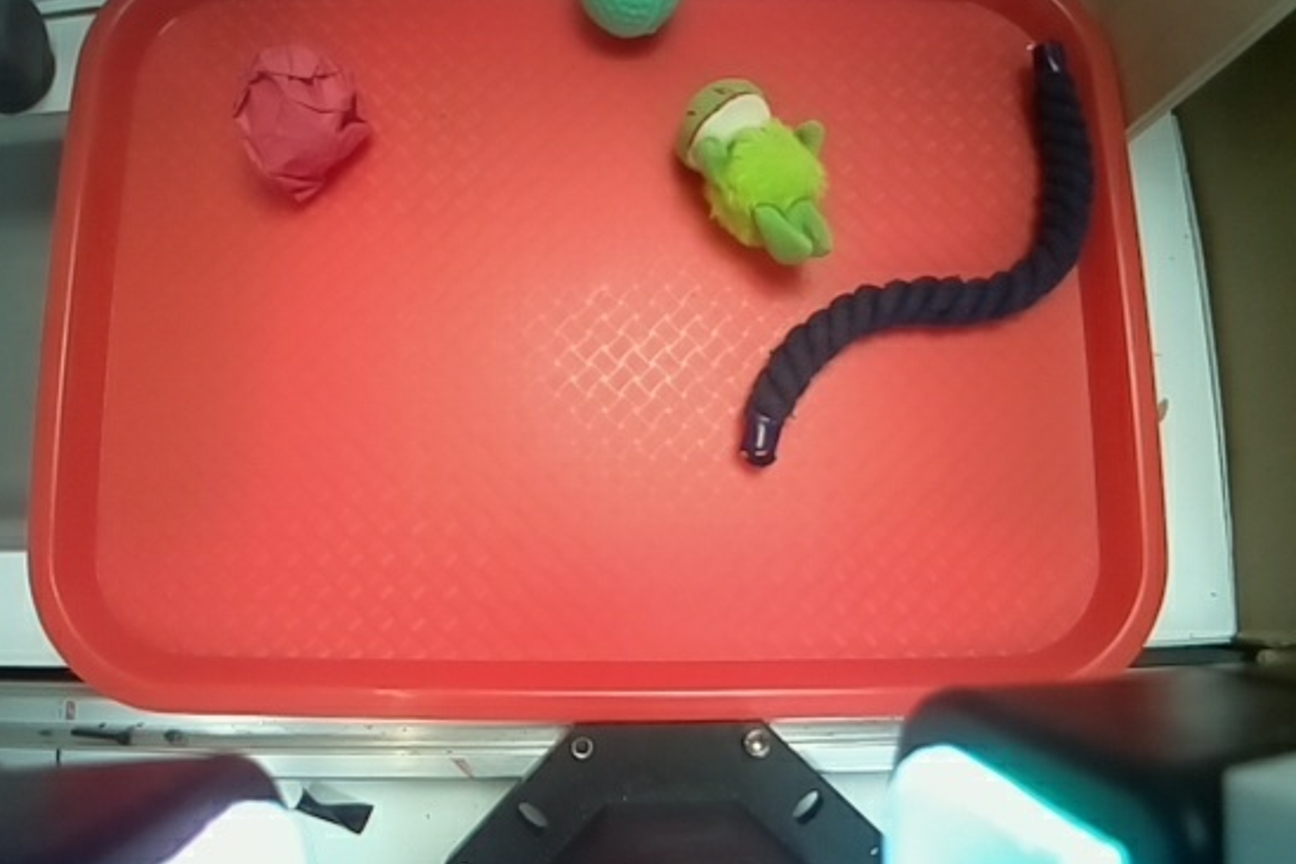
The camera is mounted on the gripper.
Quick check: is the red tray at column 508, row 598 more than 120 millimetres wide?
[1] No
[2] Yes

[2] Yes

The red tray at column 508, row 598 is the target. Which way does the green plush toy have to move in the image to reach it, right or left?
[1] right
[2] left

[2] left

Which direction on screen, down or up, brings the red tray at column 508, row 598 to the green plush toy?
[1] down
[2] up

[2] up

